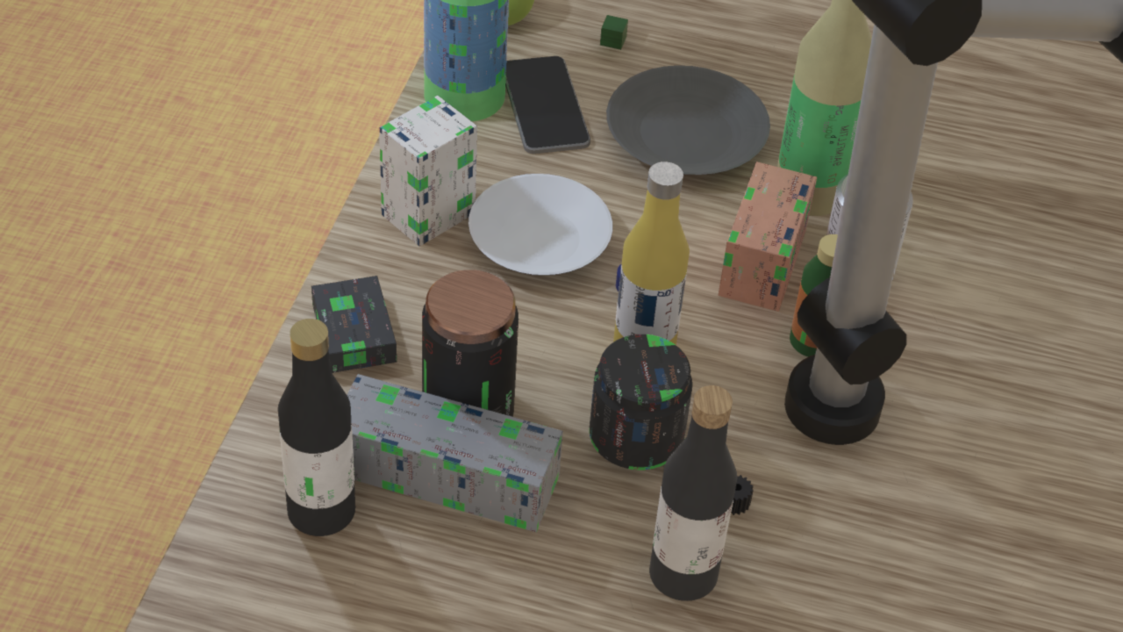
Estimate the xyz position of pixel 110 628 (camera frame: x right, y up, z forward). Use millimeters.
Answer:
(-569, -394, 2367)

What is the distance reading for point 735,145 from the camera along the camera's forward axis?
1994 millimetres

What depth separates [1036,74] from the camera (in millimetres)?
2112

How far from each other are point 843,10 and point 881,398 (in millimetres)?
368

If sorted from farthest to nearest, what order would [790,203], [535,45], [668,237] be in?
[535,45]
[790,203]
[668,237]

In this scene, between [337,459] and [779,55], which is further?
[779,55]

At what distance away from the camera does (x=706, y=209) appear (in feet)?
6.35

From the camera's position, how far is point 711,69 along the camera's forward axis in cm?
205.0

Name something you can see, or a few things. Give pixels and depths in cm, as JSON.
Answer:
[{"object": "box", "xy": [427, 169], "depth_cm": 180.9}]

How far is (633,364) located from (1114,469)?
1.520 ft

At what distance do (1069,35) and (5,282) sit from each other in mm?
1763

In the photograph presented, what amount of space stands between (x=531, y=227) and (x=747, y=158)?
24.4 centimetres

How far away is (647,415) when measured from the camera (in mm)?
1638

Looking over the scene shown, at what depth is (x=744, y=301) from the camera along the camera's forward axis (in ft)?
6.05

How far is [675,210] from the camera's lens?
5.398 ft

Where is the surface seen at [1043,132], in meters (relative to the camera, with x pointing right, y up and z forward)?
(0.526, 0.200, 2.044)

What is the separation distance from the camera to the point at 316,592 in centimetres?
159.0
